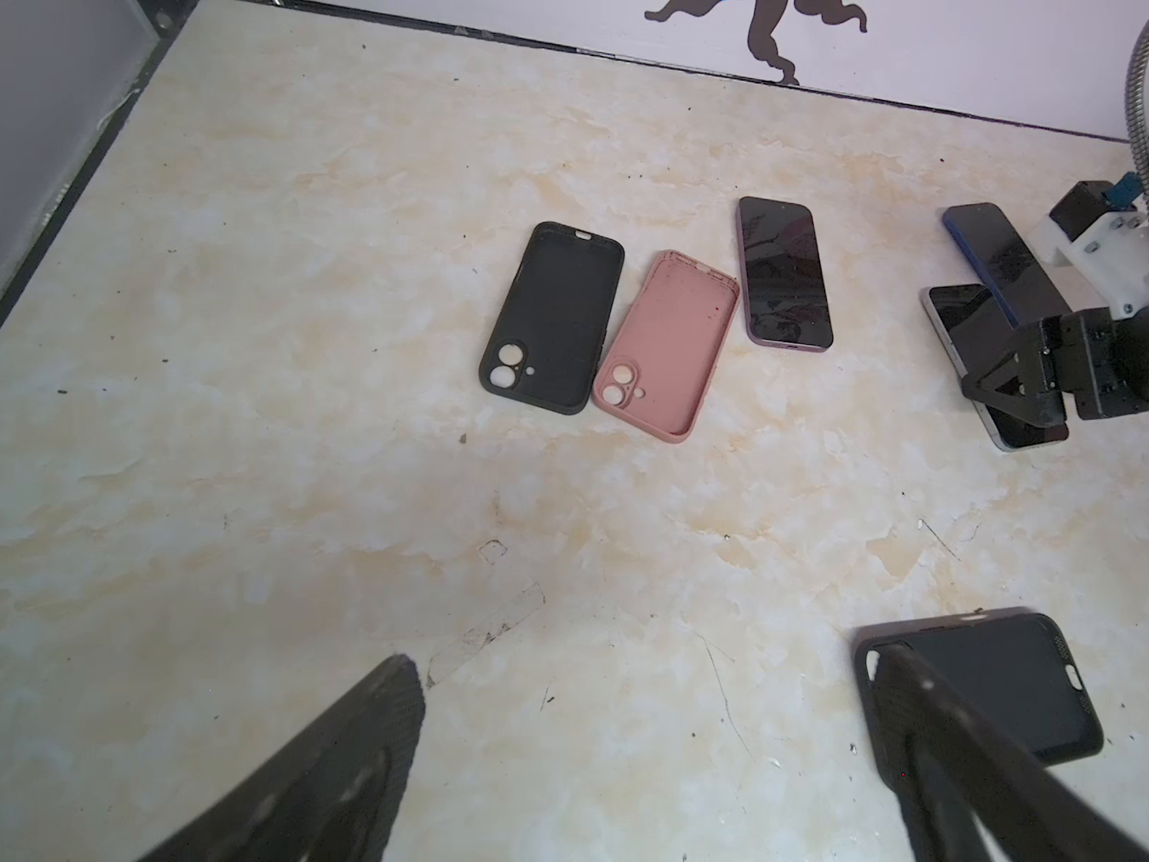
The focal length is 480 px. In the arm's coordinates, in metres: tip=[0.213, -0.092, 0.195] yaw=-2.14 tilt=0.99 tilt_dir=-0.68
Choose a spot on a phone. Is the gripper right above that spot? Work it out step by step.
Phone: pixel (782, 267)
Spot straight below the gripper: (583, 697)
Gap right in the image ≈ 0.153 m
Gap up in the image ≈ 0.296 m
Image right, in the arm's axes = (cos(yaw), sin(yaw)) = (cos(-2.14), sin(-2.14)) = (-0.539, -0.842)
Image up, in the arm's axes = (-sin(yaw), cos(yaw)) = (0.842, -0.539)
Move = gap right × image right + gap up × image up = 0.153 × (-0.539, -0.842) + 0.296 × (0.842, -0.539) = (0.167, -0.288) m
Target = tip + move = (0.213, -0.092) + (0.167, -0.288) = (0.380, -0.380) m
Length of the move = √(0.167² + (-0.288)²) = 0.333 m
Lined up (within 0.02 m)? 0.333 ≥ 0.02, so no
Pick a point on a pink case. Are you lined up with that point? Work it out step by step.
Pink case: pixel (671, 333)
Spot straight below the gripper: (583, 697)
Gap right in the image ≈ 0.056 m
Gap up in the image ≈ 0.226 m
Image right, in the arm's axes = (cos(yaw), sin(yaw)) = (cos(-2.14), sin(-2.14)) = (-0.539, -0.842)
Image up, in the arm's axes = (-sin(yaw), cos(yaw)) = (0.842, -0.539)
Move = gap right × image right + gap up × image up = 0.056 × (-0.539, -0.842) + 0.226 × (0.842, -0.539) = (0.160, -0.169) m
Target = tip + move = (0.213, -0.092) + (0.160, -0.169) = (0.373, -0.261) m
Length of the move = √(0.160² + (-0.169)²) = 0.233 m
Lined up (within 0.02 m)? 0.233 ≥ 0.02, so no
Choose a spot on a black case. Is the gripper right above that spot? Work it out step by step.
Black case: pixel (557, 307)
Spot straight below the gripper: (583, 697)
Gap right in the image ≈ -0.031 m
Gap up in the image ≈ 0.236 m
Image right, in the arm's axes = (cos(yaw), sin(yaw)) = (cos(-2.14), sin(-2.14)) = (-0.539, -0.842)
Image up, in the arm's axes = (-sin(yaw), cos(yaw)) = (0.842, -0.539)
Move = gap right × image right + gap up × image up = -0.031 × (-0.539, -0.842) + 0.236 × (0.842, -0.539) = (0.215, -0.101) m
Target = tip + move = (0.213, -0.092) + (0.215, -0.101) = (0.428, -0.193) m
Length of the move = √(0.215² + (-0.101)²) = 0.238 m
Lined up (within 0.02 m)? 0.238 ≥ 0.02, so no
